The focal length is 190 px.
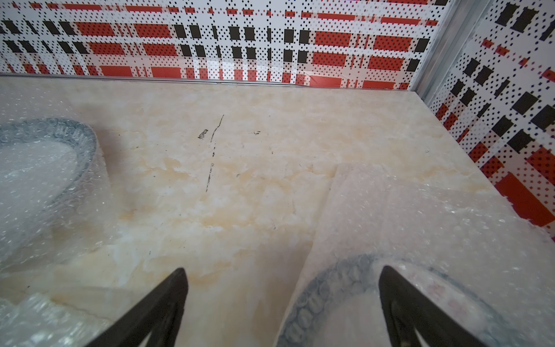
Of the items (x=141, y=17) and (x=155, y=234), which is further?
(x=141, y=17)

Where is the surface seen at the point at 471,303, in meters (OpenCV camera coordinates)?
(0.133, 0.086, 0.134)

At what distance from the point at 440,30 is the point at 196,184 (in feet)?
1.580

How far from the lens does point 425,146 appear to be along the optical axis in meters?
0.294

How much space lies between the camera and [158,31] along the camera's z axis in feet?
1.280

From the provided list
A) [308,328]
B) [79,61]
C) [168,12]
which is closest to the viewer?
[308,328]

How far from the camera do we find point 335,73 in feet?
1.396

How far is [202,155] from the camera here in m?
0.260

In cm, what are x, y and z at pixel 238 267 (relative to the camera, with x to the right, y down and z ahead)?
(-3.5, 8.0, 17.2)

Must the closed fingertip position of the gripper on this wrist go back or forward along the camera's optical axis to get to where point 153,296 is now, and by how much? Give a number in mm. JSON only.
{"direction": "back", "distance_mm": 18}

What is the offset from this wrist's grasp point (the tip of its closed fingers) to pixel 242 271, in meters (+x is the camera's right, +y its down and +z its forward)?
(-0.032, 0.032, 0.075)

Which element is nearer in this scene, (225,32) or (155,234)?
(155,234)

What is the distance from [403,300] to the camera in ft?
0.237

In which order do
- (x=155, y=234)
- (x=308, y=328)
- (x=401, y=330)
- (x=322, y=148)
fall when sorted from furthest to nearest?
1. (x=322, y=148)
2. (x=155, y=234)
3. (x=308, y=328)
4. (x=401, y=330)

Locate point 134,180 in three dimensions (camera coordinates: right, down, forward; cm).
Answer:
(-17.2, 1.0, 23.2)

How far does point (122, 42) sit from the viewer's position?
0.406 meters

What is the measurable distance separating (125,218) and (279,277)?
168mm

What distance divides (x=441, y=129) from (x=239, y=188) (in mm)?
346

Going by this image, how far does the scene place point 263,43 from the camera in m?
0.399

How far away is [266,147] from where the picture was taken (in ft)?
0.911

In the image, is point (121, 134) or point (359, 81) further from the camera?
point (359, 81)

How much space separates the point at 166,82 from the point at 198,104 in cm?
13.4

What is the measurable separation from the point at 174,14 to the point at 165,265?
42.0 cm

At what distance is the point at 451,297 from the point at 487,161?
25.6cm

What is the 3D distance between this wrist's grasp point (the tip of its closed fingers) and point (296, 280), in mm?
82

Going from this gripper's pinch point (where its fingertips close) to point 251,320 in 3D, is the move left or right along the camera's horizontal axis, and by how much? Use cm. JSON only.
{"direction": "left", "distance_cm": 2.1}

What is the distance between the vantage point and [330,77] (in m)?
0.432
